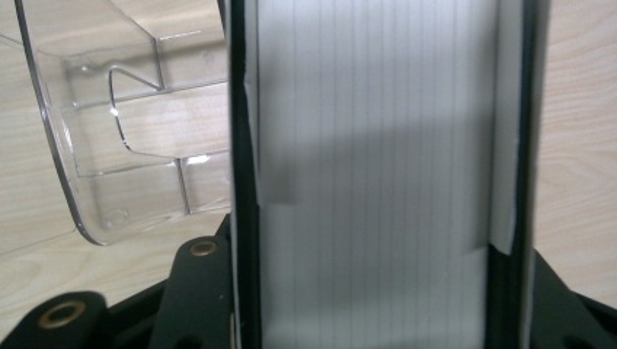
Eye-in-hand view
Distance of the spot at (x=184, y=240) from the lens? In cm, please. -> Looks like 26.0cm.
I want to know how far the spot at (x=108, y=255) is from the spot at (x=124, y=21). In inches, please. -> Roughly 7.4in.
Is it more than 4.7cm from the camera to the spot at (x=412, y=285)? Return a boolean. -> True
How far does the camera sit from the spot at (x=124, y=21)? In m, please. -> Looks like 0.246m.
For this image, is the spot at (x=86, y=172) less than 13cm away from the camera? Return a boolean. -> False
